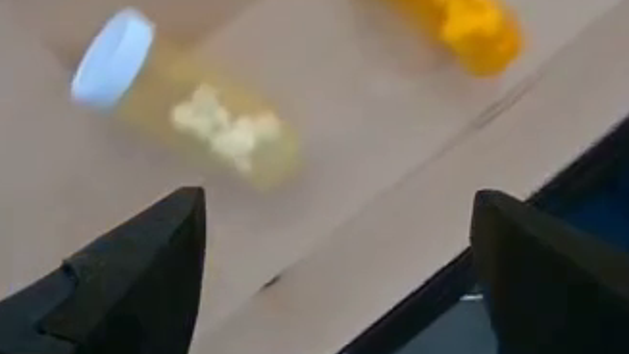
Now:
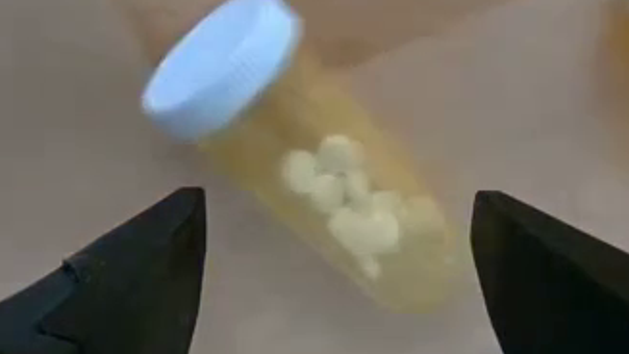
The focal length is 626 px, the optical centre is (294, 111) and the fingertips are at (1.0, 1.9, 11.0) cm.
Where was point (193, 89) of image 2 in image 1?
[98, 79]
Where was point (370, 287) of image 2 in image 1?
[250, 178]
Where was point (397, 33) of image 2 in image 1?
[218, 17]
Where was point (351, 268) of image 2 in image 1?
[234, 169]
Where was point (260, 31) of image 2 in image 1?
[130, 36]
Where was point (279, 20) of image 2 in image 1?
[141, 27]
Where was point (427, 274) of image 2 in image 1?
[286, 162]
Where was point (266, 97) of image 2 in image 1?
[146, 74]
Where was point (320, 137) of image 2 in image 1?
[190, 92]
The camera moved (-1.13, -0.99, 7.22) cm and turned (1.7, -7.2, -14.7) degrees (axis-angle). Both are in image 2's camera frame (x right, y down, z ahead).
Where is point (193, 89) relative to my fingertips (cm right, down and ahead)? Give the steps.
In image 1: (98, 79)
Lens distortion: small
Without the rotation = (98, 79) rotated by (-1.7, 7.2, 14.7) degrees = (193, 61)
Shift in y = 61 − 89 = -28 px
Pixels from centre = 61 − 111 = -50 px
Depth = (focal length × move down − pixels from centre × move ahead) / shift = (626 × (-0.99) − (-50) × 7.22) / (-28) = (-619.74 − (-361)) / (-28) = -258.74 / (-28) = 9.2 cm
Right of the camera = (x − centre x) × depth / focal length = (193 − 294) × 9.2 / 626 = -1.5 cm
Down from the camera = (y − centre y) × depth / focal length = (89 − 111) × 9.2 / 626 = -0.3 cm
Offset = (right, down, depth) − fingertips = (-1.5, -0.3, 9.2) − (1.0, 1.9, 11.0) = (-2.5, -2.2, -1.8) cm
Between the fingers? no
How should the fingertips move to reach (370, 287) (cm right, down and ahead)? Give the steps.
In image 1: (250, 178)
Lens distortion: small
Without the rotation = (250, 178) rotated by (-1.7, 7.2, 14.7) degrees = (310, 193)
Shift in y = 193 − 287 = -94 px
Pixels from centre = 193 − 111 = 82 px
Depth = (focal length × move down − pixels from centre × move ahead) / shift = (626 × (-0.99) − 82 × 7.22) / (-94) = (-619.74 − 592.04) / (-94) = -1211.78 / (-94) = 12.9 cm
Right of the camera = (x − centre x) × depth / focal length = (370 − 294) × 12.9 / 626 = 1.6 cm
Down from the camera = (y − centre y) × depth / focal length = (287 − 111) × 12.9 / 626 = 3.6 cm
Offset = (right, down, depth) − fingertips = (1.6, 3.6, 12.9) − (1.0, 1.9, 11.0) = (0.6, 1.7, 1.9) cm
Between the fingers? no
